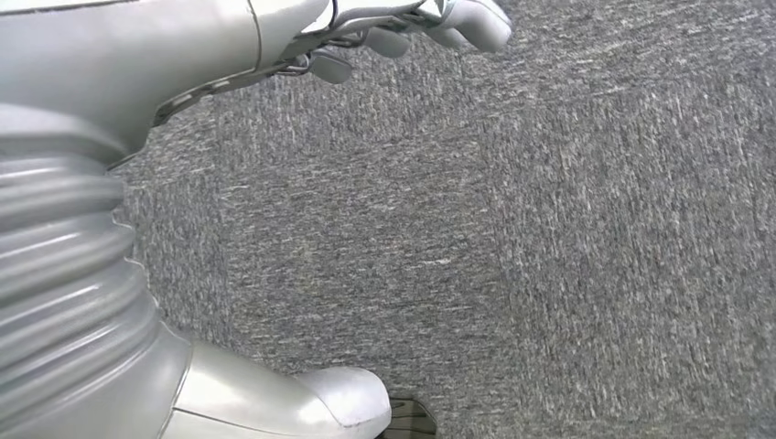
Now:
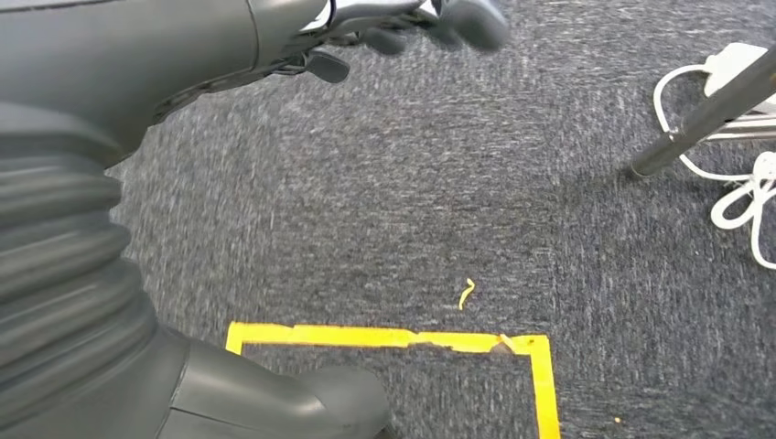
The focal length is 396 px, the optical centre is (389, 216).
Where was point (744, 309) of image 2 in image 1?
out of view
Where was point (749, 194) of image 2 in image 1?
out of view
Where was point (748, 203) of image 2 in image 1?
out of view
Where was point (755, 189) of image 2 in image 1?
out of view
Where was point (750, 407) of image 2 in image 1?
out of view
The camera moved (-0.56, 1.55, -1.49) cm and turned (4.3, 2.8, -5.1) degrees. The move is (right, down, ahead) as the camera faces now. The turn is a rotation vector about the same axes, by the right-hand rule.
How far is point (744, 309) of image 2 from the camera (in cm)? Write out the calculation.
Match in image 1: out of view, so can't triangulate
Estimated depth ≈ 42.1 cm
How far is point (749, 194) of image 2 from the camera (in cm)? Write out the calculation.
Match in image 1: out of view, so can't triangulate
Estimated depth ≈ 43.0 cm
